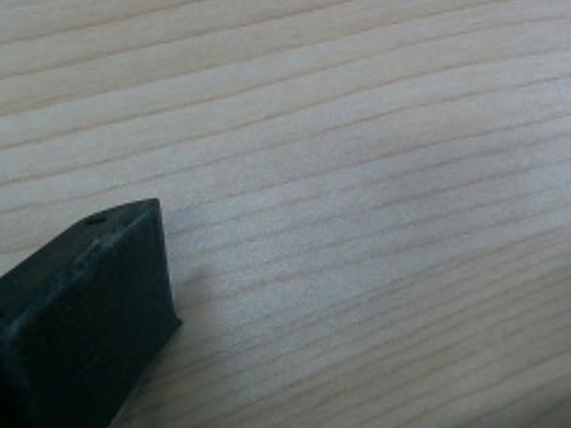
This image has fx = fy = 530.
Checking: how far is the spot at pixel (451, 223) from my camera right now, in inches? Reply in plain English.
The spot at pixel (451, 223) lies at roughly 4.0 inches from the camera.
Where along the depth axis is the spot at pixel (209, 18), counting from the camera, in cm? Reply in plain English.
The depth of the spot at pixel (209, 18) is 13.1 centimeters.
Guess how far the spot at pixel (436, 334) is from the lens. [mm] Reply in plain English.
Looking through the camera, the spot at pixel (436, 334) is about 93 millimeters away.
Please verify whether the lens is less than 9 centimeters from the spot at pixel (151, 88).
no
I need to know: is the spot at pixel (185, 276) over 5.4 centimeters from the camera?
yes
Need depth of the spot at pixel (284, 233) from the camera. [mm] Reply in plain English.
The spot at pixel (284, 233) has a depth from the camera of 105 millimeters.
